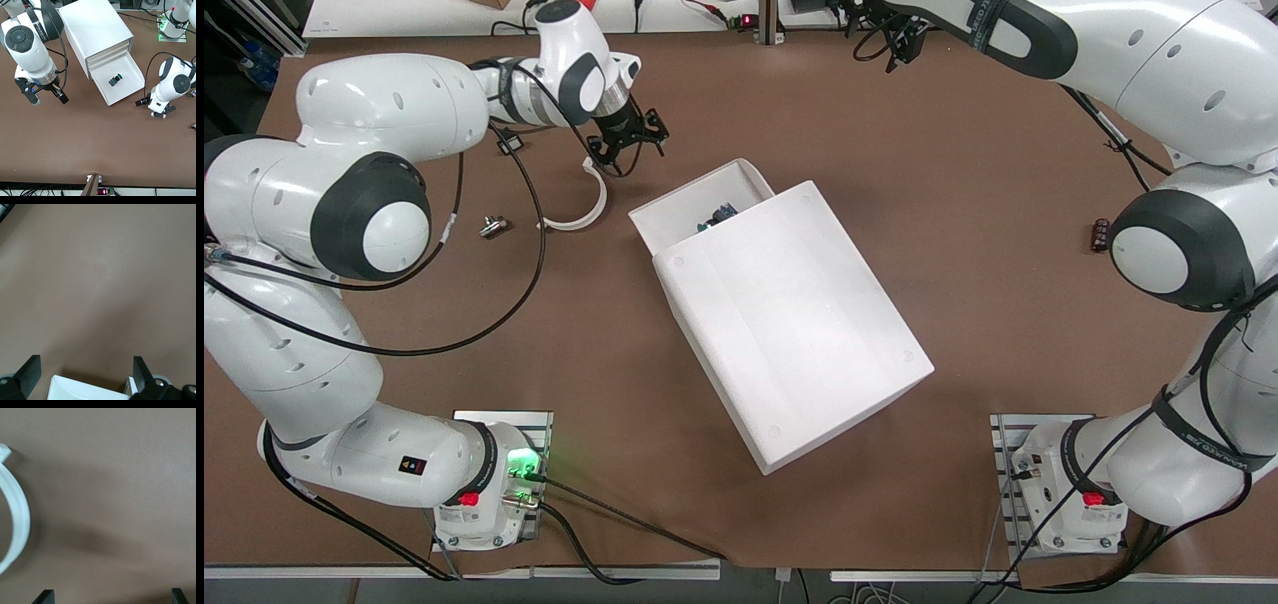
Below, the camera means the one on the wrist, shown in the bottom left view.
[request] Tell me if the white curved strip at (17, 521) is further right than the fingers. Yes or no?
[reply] no
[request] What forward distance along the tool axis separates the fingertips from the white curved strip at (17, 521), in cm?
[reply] 4.6 cm forward.
